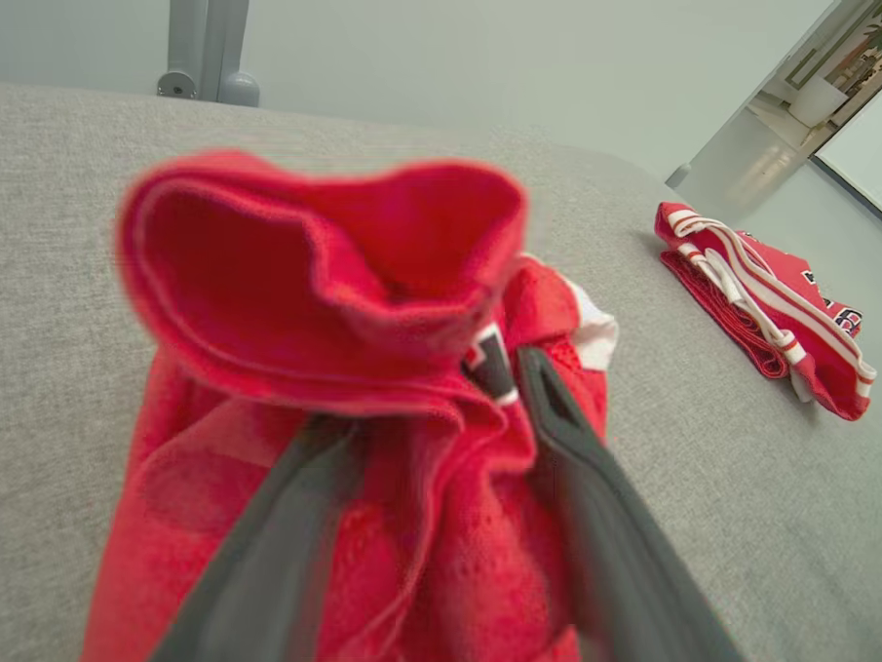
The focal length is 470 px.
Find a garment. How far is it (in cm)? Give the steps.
Pixel: (749, 281)
Opposite edges: (663, 203), (868, 397)
Apparent span = sqrt((868 - 663)**2 + (397 - 203)**2) = 282 px
Physical span ~ 17.2 cm
Distance = focal length * physical span / apparent span = 470 * 17.2 / 282 = 28.7 cm
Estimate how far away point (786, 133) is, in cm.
380.2
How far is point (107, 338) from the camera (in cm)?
13.9
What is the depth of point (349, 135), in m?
0.293
